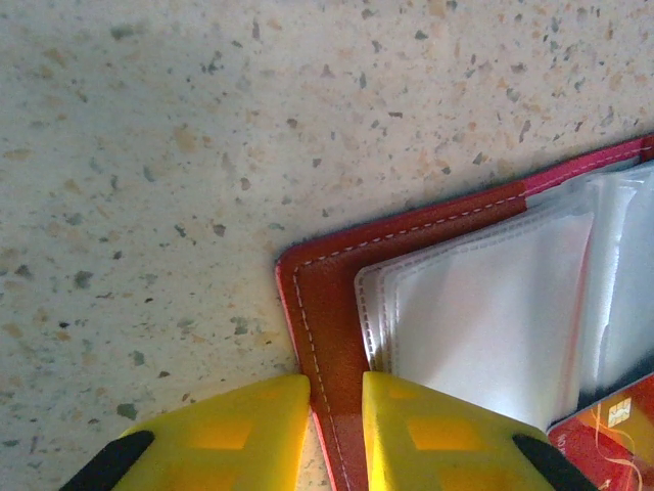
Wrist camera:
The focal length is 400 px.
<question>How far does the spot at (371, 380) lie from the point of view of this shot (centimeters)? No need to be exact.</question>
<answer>8 cm</answer>
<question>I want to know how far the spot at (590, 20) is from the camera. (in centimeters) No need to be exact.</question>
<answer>9 cm</answer>
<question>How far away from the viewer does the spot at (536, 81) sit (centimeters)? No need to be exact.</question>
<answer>9 cm</answer>
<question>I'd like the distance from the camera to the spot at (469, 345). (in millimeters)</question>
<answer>90 mm</answer>
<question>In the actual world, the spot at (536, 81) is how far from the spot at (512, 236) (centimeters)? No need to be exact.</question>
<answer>4 cm</answer>
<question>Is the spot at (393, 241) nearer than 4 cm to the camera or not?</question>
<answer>no</answer>
